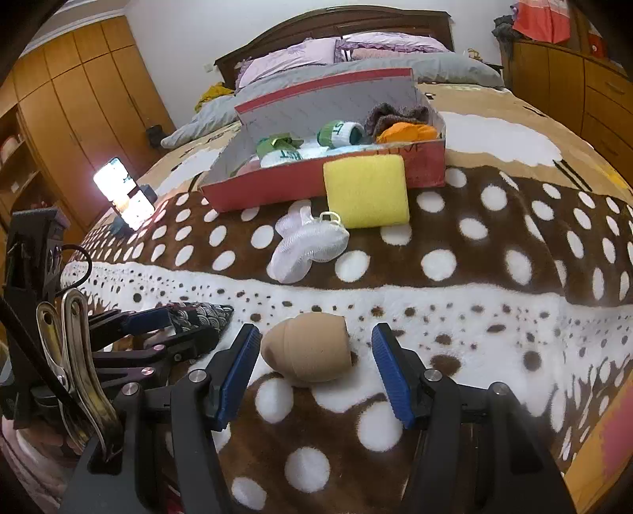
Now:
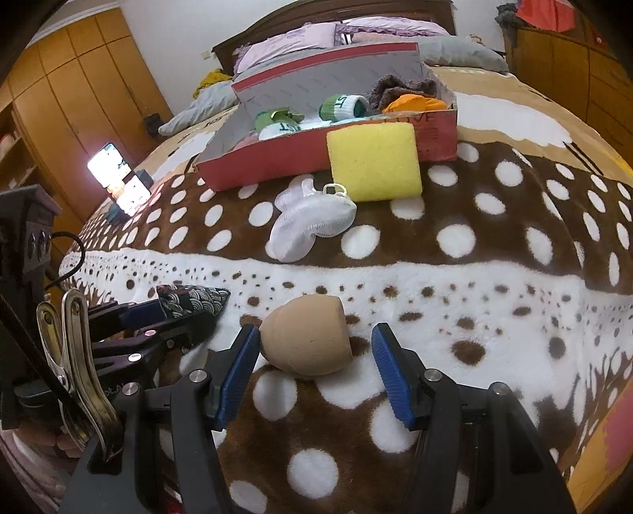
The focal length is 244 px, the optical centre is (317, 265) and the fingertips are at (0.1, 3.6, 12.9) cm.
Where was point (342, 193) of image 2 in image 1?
[336, 221]
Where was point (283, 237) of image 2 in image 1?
[283, 261]
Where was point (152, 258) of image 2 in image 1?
[158, 274]
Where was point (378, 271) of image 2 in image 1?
[367, 293]
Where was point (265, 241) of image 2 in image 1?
[266, 263]
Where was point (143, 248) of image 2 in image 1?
[149, 263]
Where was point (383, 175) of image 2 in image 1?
[374, 205]
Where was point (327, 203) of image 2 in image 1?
[323, 231]
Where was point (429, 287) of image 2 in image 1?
[411, 308]
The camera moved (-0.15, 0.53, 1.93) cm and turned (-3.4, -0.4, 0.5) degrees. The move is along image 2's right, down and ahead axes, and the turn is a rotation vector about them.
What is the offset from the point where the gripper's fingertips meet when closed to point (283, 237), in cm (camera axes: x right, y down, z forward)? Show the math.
In image 1: (283, 261)
Lens distortion: small
Without the rotation = (283, 261) rotated by (3.4, 0.4, -0.5) degrees = (285, 247)
Disparity in y = 247 - 237 = 10 px
Pixels from centre = 247 - 265 = -18 px
Depth = (focal length * move down - pixels from centre * move ahead) / disparity = (244 * 0.53 - (-18) * 1.93) / 10 = (129.32 - (-34.74)) / 10 = 164.06 / 10 = 16.4 cm
Right of the camera = (x - centre x) * depth / focal length = (283 - 317) * 16.4 / 244 = -2.3 cm
Down from the camera = (y - centre y) * depth / focal length = (237 - 265) * 16.4 / 244 = -1.9 cm
From the fingertips = (right, down, depth) - fingertips = (-2.3, -1.9, 16.4) - (0.1, 3.6, 12.9) = (-2.4, -5.5, 3.5) cm
Between the fingers? no
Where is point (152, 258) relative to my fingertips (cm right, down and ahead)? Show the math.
In image 1: (158, 274)
Lens distortion: too large to triangulate
Depth by eye ~ 23.0 cm
Right of the camera ~ -18.6 cm
Down from the camera ~ -0.8 cm
From the fingertips = (right, down, depth) - fingertips = (-18.6, -0.8, 23.0) - (0.1, 3.6, 12.9) = (-18.7, -4.4, 10.1) cm
Between the fingers? no
